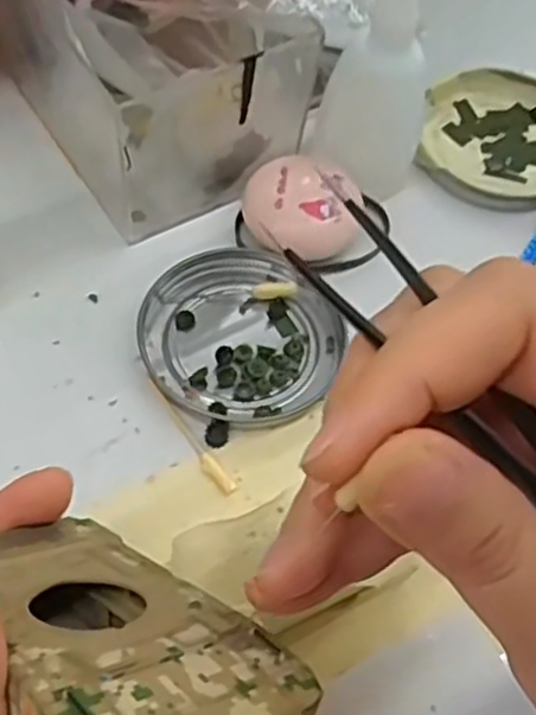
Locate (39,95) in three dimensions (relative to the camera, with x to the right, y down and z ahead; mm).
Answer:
(-106, -119, 387)

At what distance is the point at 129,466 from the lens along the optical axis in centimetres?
29.0

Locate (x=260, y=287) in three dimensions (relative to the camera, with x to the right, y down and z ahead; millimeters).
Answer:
(-4, -27, 333)

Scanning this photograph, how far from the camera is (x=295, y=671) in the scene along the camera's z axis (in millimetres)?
148

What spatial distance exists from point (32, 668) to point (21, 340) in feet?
0.644

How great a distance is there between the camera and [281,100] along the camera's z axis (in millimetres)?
336

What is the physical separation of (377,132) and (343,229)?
0.043 m

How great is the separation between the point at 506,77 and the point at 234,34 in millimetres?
132

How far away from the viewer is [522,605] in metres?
0.135

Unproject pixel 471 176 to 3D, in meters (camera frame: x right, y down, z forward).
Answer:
(0.091, -0.080, 0.387)

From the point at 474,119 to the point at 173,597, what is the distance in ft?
1.015

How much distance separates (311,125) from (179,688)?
10.98 inches

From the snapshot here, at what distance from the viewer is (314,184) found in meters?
0.340

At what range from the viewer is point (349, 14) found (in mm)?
345

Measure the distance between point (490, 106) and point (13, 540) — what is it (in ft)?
1.052

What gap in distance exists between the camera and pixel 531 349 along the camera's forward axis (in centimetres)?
13.3

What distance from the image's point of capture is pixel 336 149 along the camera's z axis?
0.363m

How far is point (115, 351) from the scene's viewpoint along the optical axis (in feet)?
1.037
